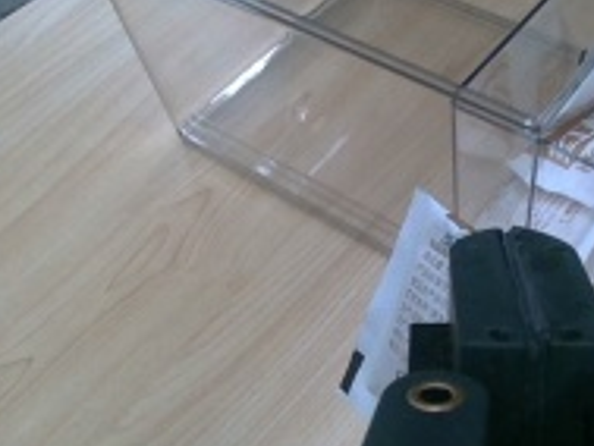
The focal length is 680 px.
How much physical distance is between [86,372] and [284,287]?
3.17 inches

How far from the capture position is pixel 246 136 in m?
0.292

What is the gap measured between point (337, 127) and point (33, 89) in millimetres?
212

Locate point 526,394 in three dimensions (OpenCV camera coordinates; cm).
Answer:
(2.7, 2.0, 7.6)

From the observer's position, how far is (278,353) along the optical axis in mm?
267

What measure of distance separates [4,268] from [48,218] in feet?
0.092

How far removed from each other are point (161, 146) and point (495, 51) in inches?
7.67

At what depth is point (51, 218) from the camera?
329 mm

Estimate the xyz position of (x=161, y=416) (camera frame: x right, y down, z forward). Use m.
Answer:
(-0.048, 0.071, 0.261)

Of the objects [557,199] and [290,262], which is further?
[290,262]

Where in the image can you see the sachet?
(410, 284)

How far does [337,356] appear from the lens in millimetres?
260

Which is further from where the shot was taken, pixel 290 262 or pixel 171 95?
pixel 171 95

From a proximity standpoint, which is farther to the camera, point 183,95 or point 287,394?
point 183,95

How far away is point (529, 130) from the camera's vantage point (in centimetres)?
16.9

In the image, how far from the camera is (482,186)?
7.98 inches

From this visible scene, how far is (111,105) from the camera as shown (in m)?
0.368

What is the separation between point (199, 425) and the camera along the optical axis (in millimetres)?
256
